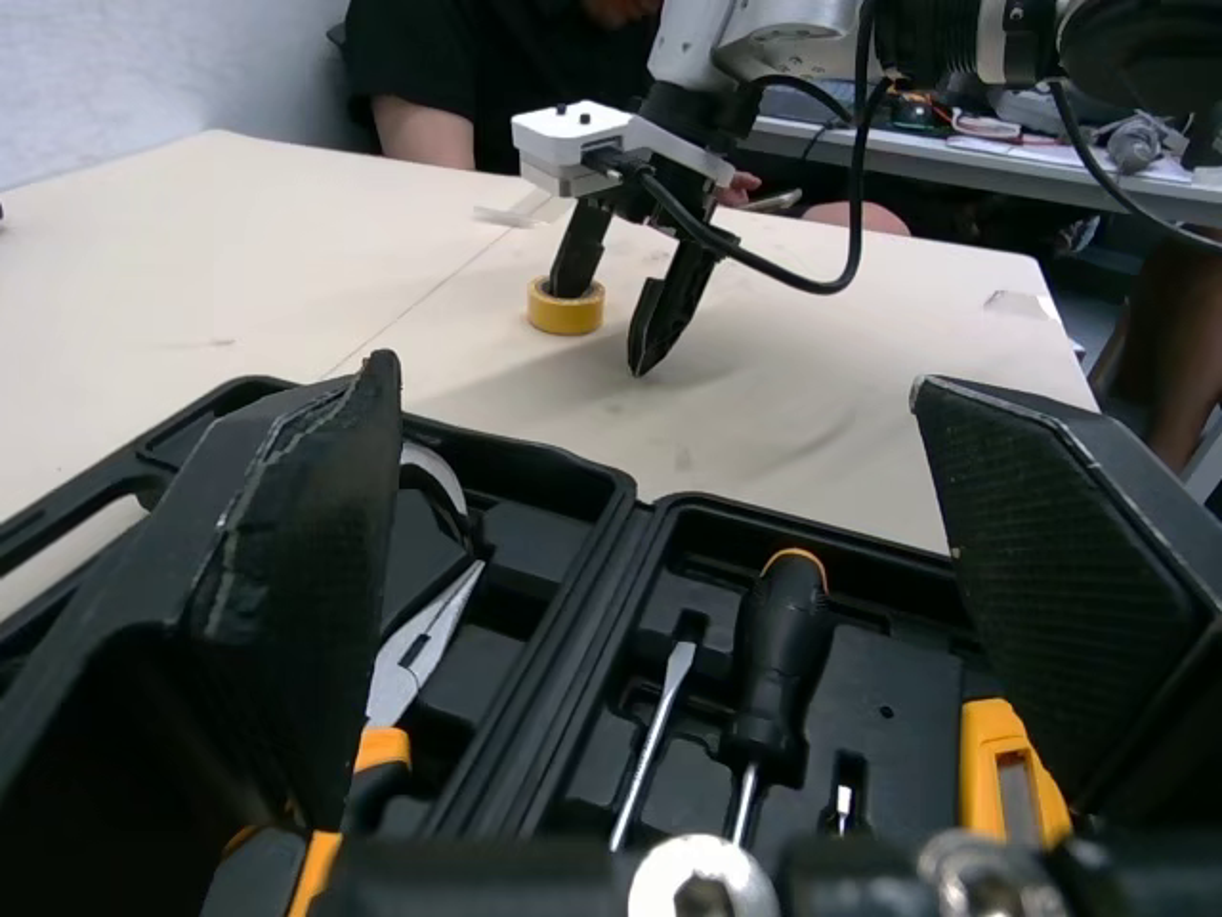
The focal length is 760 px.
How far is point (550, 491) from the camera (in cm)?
29.2
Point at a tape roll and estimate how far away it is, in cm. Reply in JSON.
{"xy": [558, 316], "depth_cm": 47.6}
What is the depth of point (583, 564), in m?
0.247
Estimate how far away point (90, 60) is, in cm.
69.9
